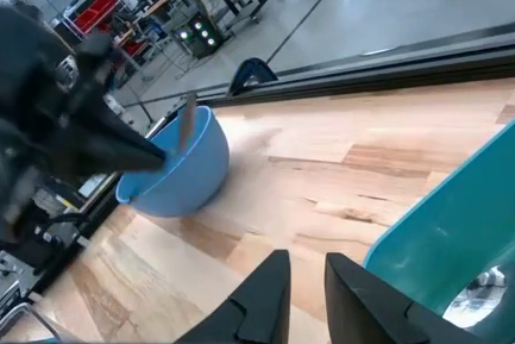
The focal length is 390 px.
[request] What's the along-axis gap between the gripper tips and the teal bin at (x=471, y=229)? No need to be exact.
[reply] 0.08 m
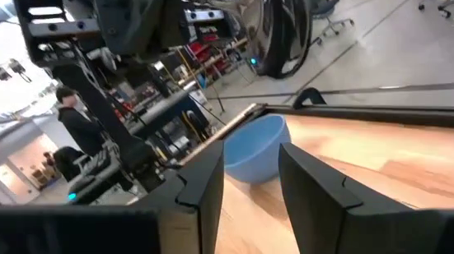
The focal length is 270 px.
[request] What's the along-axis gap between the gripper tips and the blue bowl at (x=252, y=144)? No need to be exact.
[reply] 0.39 m
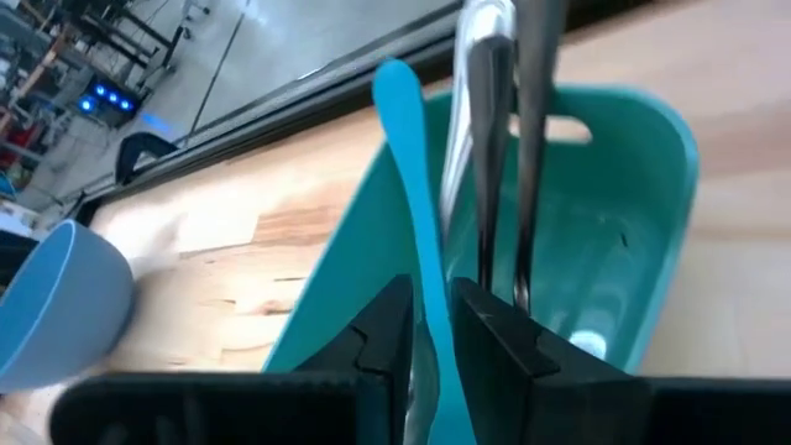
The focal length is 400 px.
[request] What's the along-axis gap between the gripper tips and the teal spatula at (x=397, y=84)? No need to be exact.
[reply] 0.07 m
